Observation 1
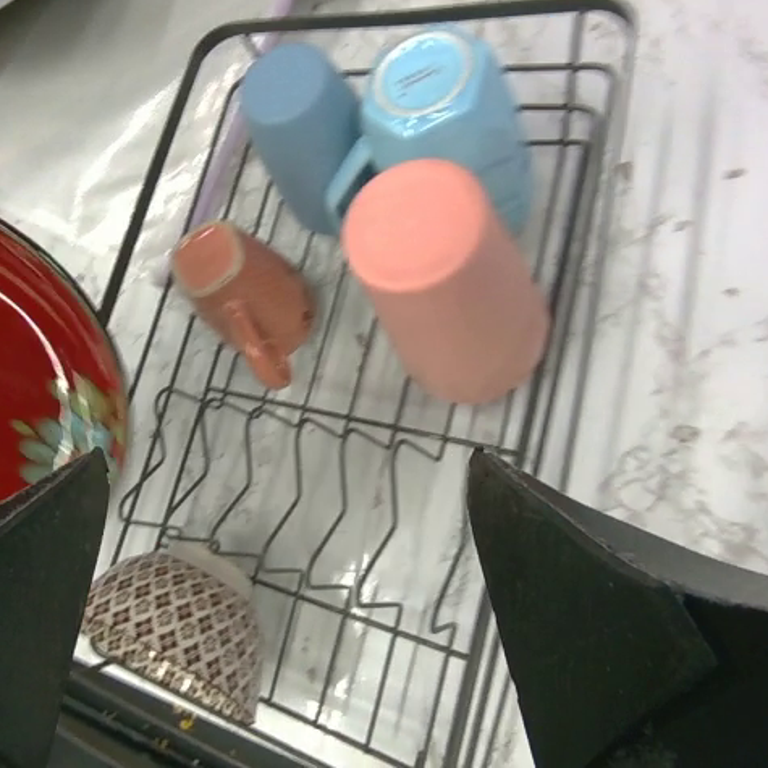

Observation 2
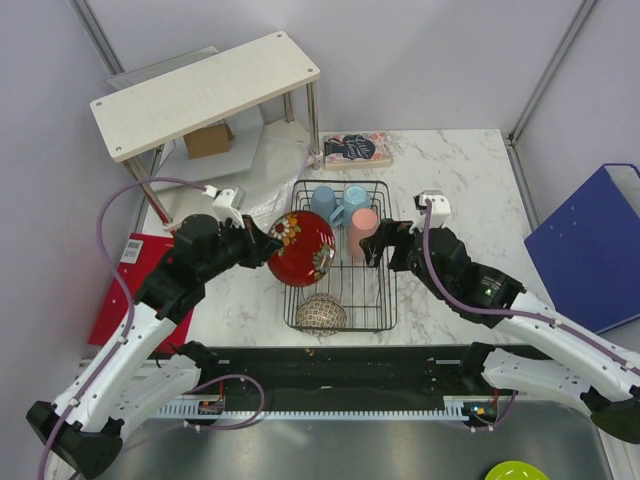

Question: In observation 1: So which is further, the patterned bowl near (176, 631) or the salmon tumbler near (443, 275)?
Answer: the patterned bowl

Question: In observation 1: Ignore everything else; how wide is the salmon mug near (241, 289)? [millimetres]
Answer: 59 mm

